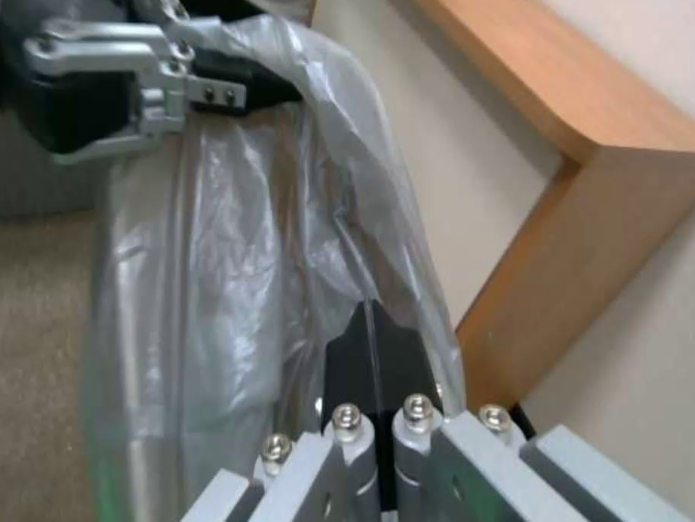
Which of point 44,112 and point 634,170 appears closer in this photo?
point 44,112

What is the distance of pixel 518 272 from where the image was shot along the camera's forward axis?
0.280 m

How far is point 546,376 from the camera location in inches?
23.21

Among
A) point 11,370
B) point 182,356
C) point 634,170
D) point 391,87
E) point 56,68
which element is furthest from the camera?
point 11,370

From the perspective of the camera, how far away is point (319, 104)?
163 mm

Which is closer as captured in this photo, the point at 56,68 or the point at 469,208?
the point at 56,68

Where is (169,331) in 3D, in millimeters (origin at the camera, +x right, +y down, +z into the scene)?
(-75, 22, 157)

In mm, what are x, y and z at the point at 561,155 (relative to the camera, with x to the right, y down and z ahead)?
(138, -51, 240)

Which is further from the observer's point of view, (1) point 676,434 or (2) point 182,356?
(1) point 676,434

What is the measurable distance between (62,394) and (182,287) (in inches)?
16.87

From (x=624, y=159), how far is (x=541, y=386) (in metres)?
0.429

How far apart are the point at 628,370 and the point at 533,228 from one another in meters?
0.364

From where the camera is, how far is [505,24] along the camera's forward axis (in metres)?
0.331

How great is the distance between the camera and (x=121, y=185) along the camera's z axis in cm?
16.2

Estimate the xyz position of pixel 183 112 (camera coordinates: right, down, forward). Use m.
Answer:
(-0.073, -0.049, 0.166)

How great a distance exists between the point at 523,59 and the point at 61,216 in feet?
2.188

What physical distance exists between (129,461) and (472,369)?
0.996 feet

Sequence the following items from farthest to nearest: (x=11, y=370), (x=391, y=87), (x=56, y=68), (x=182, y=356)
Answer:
1. (x=11, y=370)
2. (x=391, y=87)
3. (x=182, y=356)
4. (x=56, y=68)

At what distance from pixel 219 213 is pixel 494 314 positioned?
23.0 centimetres

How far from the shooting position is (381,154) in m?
0.162

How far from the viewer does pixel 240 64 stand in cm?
17.0

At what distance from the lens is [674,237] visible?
445 mm

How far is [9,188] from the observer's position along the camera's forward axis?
0.536 m
